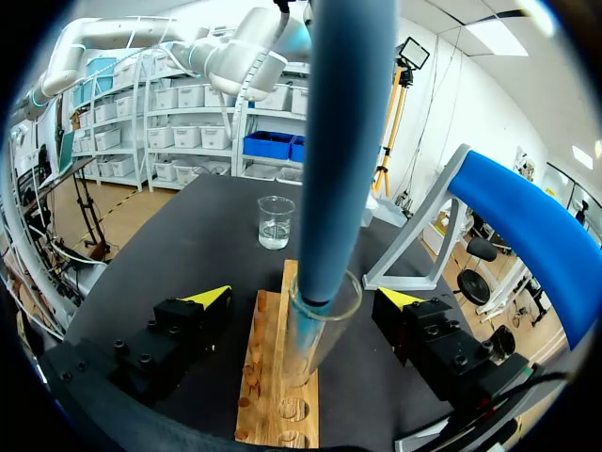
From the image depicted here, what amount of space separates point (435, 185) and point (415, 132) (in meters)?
2.365

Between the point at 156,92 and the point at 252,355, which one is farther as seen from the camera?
the point at 156,92

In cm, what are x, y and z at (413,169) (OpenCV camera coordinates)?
(139.2, -65.5, 222.2)

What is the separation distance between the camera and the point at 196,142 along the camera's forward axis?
1.694 meters

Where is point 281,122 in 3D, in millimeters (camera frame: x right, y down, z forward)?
(-260, -1080, 2016)

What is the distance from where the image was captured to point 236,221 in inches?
16.65

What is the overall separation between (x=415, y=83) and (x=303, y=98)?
151.4cm

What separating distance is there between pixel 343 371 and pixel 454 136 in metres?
3.012

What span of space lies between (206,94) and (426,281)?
6.645 ft

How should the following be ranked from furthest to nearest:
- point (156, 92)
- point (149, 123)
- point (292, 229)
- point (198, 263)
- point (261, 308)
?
point (149, 123), point (156, 92), point (292, 229), point (198, 263), point (261, 308)

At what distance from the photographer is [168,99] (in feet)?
4.526

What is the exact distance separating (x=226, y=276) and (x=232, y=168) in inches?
65.71

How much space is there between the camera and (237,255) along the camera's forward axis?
338 mm

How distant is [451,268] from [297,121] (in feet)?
7.549

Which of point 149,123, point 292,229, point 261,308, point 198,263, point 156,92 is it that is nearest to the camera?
point 261,308

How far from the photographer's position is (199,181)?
1.860ft

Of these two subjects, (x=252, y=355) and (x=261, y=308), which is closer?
(x=252, y=355)

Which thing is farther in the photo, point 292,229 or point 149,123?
point 149,123

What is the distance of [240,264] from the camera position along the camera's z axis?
32.2 centimetres

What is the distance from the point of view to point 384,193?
239.2 cm

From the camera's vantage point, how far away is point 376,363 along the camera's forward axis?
0.201 meters

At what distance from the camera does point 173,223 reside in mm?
371

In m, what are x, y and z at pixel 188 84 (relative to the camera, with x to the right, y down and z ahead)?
(-1.376, -1.603, 1.630)
